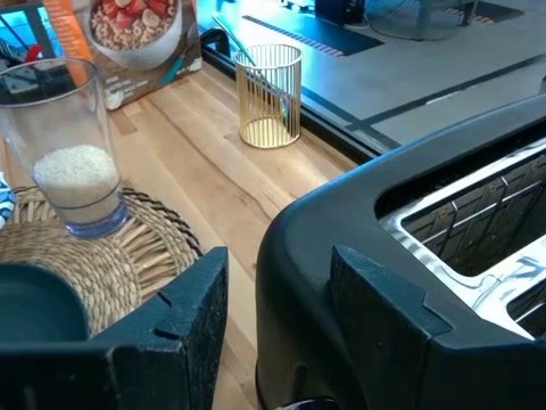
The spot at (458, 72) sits 209.0cm from the camera.
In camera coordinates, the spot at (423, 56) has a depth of 222.9cm.
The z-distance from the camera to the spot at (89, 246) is 28.9cm.
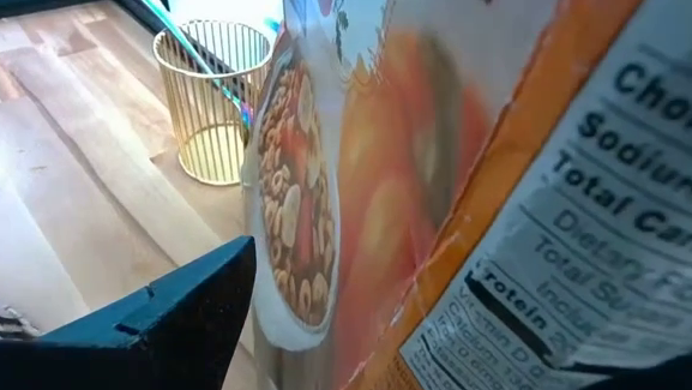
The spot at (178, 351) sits 6.7cm from the camera.
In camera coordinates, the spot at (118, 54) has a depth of 42.4cm.
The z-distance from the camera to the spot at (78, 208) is 28.9cm.
